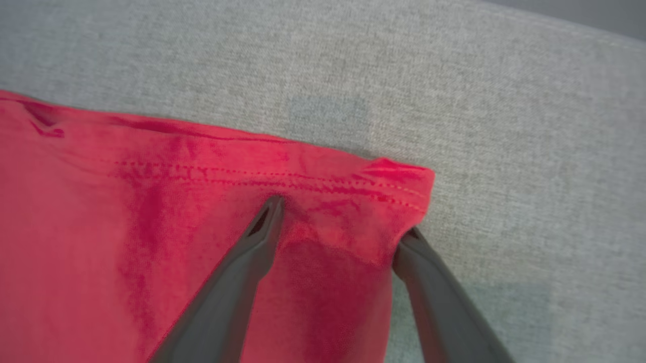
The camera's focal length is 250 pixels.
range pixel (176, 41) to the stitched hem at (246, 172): 8cm.
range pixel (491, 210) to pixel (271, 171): 9cm.
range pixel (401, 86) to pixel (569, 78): 7cm.
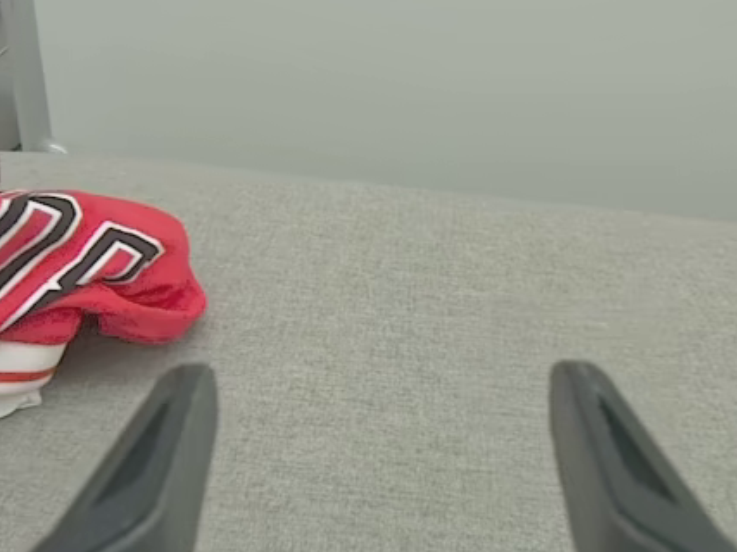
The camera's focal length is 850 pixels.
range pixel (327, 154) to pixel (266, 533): 51cm.
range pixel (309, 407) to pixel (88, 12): 51cm.
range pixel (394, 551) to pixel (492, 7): 50cm.
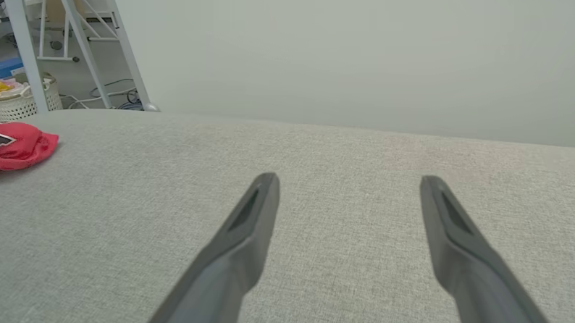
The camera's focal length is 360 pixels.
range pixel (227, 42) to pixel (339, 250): 57cm.
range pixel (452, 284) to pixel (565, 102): 62cm.
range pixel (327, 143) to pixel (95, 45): 270cm.
